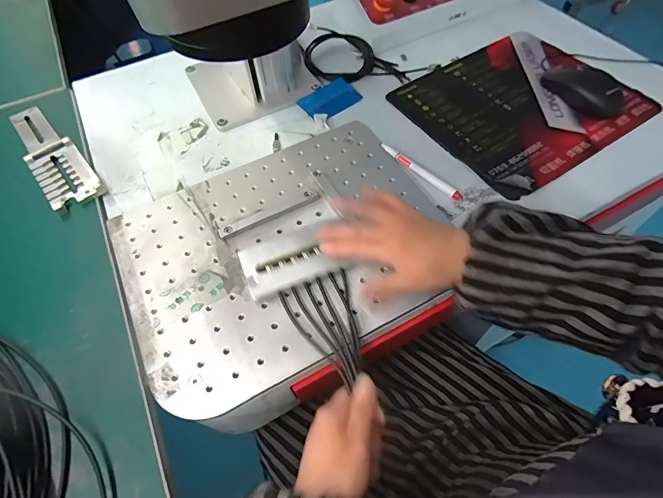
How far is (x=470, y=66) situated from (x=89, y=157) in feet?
1.856

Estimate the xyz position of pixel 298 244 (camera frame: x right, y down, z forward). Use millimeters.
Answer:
(-35, -5, 402)

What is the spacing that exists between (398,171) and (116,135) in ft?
1.306

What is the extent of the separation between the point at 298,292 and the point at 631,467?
272 mm

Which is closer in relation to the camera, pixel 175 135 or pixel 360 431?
pixel 360 431

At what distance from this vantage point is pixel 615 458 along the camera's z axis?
21.9cm

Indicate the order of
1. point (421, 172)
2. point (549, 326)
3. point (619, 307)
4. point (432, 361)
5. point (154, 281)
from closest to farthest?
point (619, 307)
point (549, 326)
point (154, 281)
point (421, 172)
point (432, 361)

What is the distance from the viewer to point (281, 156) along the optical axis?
0.492 metres

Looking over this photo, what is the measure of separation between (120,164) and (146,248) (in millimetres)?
162

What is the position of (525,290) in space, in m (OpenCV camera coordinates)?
(0.164, 0.035, 0.319)

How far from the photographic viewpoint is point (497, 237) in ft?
1.048

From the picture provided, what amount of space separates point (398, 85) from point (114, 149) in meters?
0.418

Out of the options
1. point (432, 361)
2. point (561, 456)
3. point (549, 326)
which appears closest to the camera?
point (561, 456)

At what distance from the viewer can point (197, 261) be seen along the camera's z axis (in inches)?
16.04

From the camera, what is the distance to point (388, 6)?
0.590 m

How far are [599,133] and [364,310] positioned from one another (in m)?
0.396

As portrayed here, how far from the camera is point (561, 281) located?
0.314m

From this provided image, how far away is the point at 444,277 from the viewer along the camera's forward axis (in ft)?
1.113

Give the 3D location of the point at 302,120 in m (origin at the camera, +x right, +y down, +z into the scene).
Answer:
(-0.041, -0.180, 0.530)

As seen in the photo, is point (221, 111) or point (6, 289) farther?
point (221, 111)

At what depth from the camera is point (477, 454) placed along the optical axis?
40.8 centimetres

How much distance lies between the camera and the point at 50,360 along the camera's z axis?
359 mm

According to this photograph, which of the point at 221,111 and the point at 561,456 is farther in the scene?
the point at 221,111
